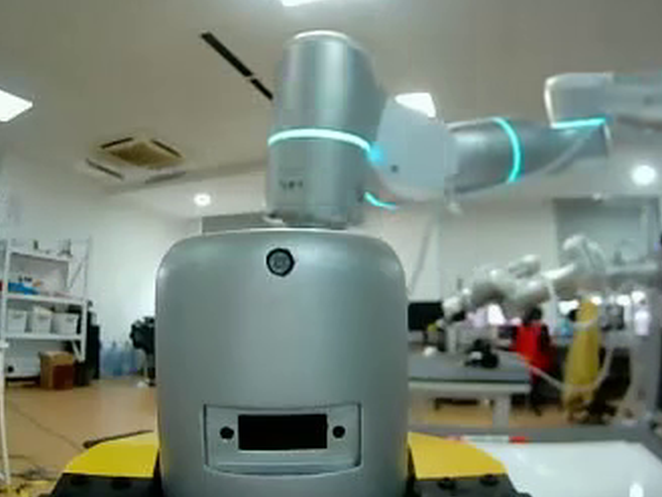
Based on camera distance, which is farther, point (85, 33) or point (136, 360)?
point (136, 360)

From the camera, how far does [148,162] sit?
4.41 m

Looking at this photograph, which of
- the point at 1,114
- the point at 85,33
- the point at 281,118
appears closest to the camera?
the point at 281,118

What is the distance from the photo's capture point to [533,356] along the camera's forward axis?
3.61 metres

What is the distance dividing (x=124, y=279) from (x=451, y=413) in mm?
4177

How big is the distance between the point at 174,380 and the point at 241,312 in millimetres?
19

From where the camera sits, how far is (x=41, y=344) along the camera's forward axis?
152.84 inches

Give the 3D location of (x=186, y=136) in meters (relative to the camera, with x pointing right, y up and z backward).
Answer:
(-1.365, 1.081, -3.832)

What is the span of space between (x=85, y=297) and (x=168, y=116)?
8.355 feet

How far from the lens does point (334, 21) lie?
232.9 cm

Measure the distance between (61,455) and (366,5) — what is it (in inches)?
127.47

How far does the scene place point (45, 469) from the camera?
1.73 meters

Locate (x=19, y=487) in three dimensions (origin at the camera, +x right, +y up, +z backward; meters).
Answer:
(-1.488, -1.179, -1.424)

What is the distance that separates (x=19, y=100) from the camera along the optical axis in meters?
2.75

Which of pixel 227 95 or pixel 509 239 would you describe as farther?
pixel 509 239

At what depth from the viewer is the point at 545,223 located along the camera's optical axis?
4688 mm

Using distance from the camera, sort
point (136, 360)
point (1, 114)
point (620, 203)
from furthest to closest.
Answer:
1. point (136, 360)
2. point (620, 203)
3. point (1, 114)

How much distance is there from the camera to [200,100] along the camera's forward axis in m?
3.20

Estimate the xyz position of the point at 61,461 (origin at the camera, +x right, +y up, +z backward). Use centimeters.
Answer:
(-154.3, -125.4, -190.3)

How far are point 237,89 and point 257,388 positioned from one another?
3.33 m

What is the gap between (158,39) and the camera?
7.786ft

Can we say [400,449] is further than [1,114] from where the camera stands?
No
